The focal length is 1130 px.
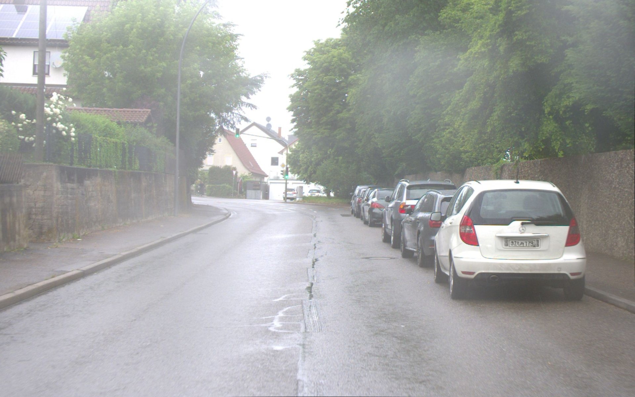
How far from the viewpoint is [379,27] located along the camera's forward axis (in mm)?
62808

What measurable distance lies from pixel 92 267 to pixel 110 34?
32.8 metres

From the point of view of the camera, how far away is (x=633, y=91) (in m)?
17.1

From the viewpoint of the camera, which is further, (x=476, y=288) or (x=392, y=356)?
(x=476, y=288)

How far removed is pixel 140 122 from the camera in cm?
4240

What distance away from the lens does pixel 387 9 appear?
56976mm

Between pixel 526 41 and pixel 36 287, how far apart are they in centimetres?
1374

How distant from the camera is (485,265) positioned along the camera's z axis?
14547 millimetres

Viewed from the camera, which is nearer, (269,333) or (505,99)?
(269,333)

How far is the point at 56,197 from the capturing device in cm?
2582

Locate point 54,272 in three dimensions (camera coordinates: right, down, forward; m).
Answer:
(-4.13, 1.23, 17.93)

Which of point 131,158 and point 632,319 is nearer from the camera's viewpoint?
point 632,319

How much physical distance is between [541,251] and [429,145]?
46.2 m

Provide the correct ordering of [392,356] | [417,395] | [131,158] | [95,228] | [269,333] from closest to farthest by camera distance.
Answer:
[417,395], [392,356], [269,333], [95,228], [131,158]

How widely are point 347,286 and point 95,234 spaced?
14.1 m

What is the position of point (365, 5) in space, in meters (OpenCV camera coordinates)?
(2.57, -9.66, 58.23)

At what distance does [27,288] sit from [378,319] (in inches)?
198

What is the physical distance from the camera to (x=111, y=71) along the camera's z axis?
50593mm

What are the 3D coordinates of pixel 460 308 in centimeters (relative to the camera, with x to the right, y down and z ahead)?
(185, 144, 1443)

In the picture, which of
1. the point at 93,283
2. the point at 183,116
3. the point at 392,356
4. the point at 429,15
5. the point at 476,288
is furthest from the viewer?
the point at 429,15

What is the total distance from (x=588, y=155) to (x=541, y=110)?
7.78ft

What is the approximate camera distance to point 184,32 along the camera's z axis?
50247 millimetres

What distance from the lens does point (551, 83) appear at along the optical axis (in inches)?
1012
